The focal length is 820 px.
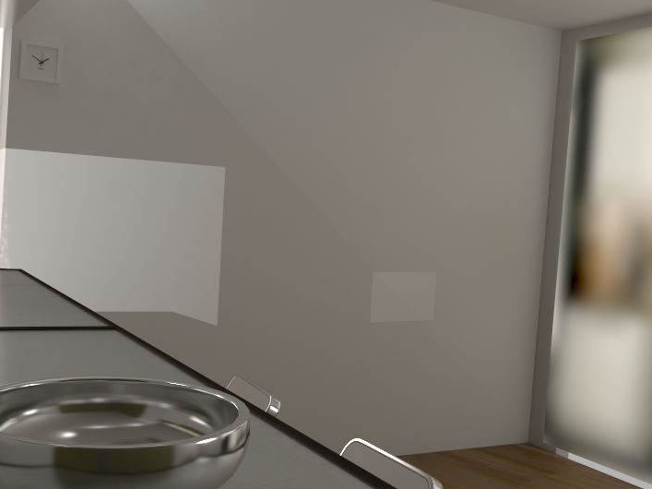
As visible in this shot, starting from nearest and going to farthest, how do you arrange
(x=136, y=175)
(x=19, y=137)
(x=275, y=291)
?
(x=19, y=137)
(x=136, y=175)
(x=275, y=291)

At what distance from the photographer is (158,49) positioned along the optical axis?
4.07m

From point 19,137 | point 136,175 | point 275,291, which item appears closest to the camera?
point 19,137

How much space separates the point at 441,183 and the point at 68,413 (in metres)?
4.16

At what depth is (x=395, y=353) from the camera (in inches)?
194

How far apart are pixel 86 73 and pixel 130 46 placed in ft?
0.86

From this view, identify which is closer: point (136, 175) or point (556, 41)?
point (136, 175)

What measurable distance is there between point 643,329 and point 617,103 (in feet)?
4.48

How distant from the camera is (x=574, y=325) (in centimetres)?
519

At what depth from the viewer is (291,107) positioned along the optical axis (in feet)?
14.7

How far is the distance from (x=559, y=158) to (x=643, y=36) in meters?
0.93

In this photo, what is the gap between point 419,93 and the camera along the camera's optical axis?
192 inches

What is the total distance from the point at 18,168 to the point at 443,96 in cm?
251

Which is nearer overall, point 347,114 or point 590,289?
point 347,114

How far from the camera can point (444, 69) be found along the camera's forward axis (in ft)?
16.3

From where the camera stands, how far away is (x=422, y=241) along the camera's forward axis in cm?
498

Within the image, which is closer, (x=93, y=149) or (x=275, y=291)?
(x=93, y=149)

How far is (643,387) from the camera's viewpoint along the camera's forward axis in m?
4.73

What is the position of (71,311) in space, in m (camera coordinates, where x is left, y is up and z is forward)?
(0.72, -0.19, 2.30)

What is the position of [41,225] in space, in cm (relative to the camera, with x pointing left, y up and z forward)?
(135, 9, 386)

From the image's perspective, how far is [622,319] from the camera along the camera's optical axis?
16.0ft

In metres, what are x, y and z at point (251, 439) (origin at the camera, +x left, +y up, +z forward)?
(0.11, -0.28, 1.18)

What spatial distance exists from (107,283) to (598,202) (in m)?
2.98
